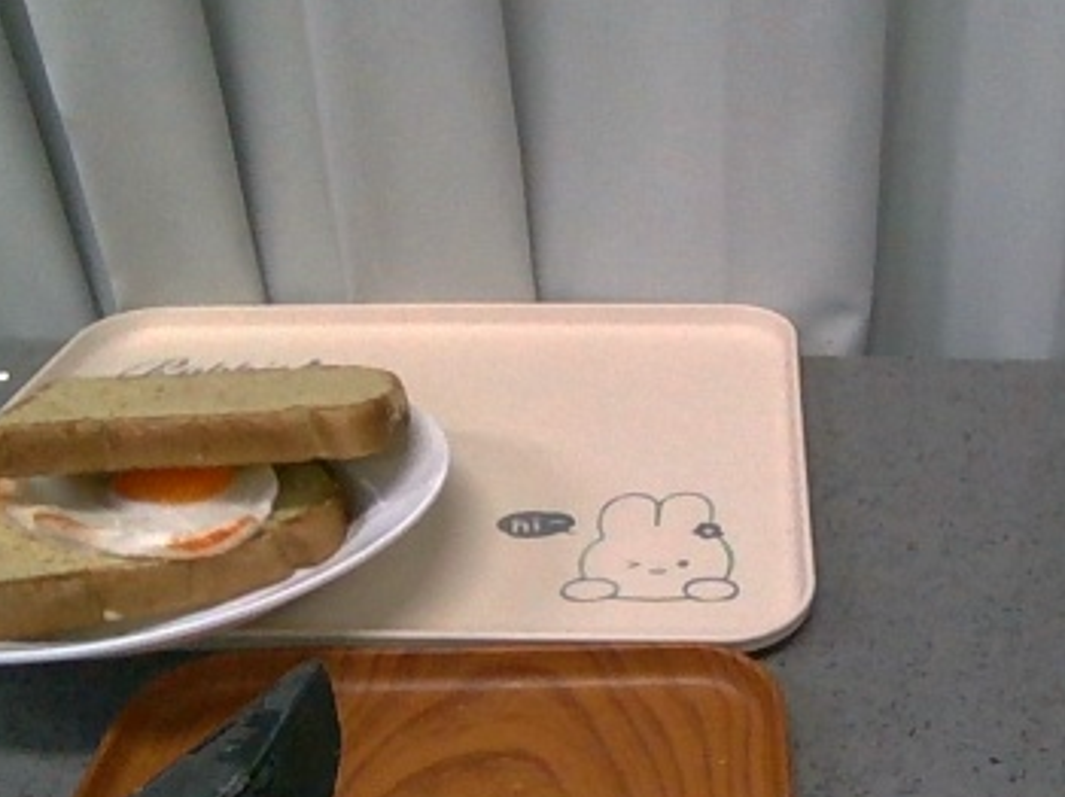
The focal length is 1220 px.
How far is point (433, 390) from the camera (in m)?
0.60
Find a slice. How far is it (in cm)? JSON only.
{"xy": [317, 412], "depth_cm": 43.6}
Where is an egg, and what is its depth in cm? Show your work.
Pixel: (187, 509)
Edge pixels: (17, 520), (269, 509)
Apparent size = √((269 − 17)² + (520 − 509)²) = 252 px
Physical size ≈ 8.8 cm
Distance = focal length × physical size ÷ apparent size = 1220 × 8.8 ÷ 252 = 42.6 cm
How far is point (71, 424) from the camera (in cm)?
42.1
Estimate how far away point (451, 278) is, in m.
0.65
